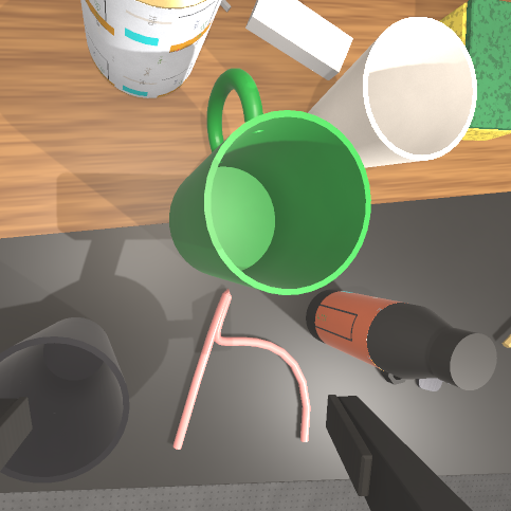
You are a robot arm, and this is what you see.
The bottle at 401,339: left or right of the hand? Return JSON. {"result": "right"}
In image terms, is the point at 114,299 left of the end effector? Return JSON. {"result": true}
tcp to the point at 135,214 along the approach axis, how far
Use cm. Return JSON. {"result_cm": 18.7}
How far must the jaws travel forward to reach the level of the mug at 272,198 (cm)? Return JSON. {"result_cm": 20.8}
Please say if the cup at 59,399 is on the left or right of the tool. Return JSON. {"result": "left"}
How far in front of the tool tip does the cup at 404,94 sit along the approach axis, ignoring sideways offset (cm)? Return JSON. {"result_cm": 19.6}
